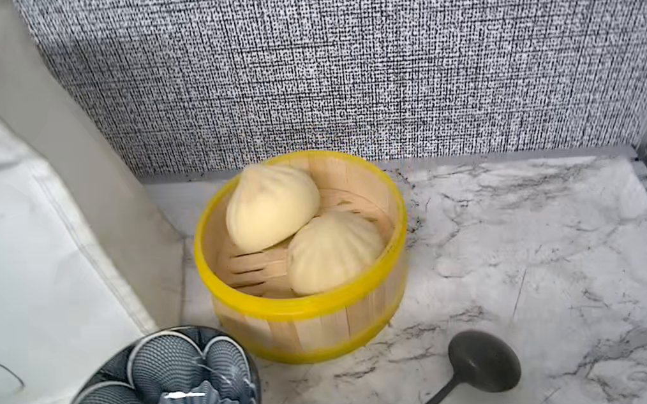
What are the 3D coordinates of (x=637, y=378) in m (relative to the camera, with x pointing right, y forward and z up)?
(0.216, 0.266, -0.113)

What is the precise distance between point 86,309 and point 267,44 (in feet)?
0.86

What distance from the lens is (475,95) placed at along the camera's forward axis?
0.41 metres

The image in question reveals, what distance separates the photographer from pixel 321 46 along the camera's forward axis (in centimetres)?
40.9

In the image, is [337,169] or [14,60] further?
[337,169]

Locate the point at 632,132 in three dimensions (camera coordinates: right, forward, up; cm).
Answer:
(30.2, 40.2, 6.3)

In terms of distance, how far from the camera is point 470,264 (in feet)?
1.17

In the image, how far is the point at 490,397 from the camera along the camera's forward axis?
27.3 centimetres

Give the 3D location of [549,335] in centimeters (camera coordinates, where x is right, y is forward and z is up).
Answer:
(16.9, 29.9, -9.3)

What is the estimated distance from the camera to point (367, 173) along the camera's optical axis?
0.36 metres

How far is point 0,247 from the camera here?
23.7 centimetres

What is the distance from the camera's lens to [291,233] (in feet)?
1.08

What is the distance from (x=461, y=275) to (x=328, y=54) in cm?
22.4

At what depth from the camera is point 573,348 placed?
11.37 inches

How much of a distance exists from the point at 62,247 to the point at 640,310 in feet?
1.28

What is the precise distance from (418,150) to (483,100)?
0.08 m

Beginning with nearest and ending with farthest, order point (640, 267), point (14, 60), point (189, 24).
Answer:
point (14, 60)
point (640, 267)
point (189, 24)

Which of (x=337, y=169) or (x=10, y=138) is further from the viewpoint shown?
(x=337, y=169)

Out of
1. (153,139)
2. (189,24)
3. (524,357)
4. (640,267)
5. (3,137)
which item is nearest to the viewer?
(3,137)

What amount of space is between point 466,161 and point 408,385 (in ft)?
0.80

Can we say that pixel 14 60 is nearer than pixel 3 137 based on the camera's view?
No

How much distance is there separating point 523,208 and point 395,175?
13.4 cm

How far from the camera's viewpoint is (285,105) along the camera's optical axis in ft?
1.47
